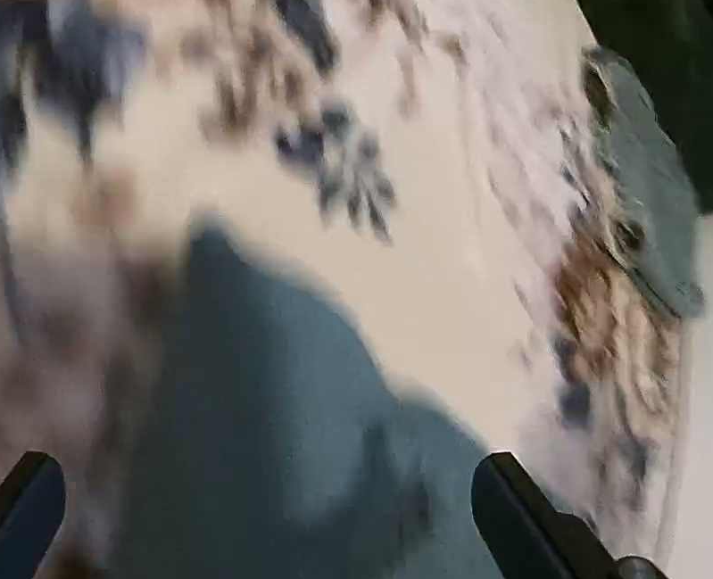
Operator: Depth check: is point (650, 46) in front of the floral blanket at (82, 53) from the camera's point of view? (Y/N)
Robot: N
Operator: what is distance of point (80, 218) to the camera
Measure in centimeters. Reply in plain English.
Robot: 14.8 centimetres.
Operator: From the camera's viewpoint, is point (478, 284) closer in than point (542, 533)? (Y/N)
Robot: N
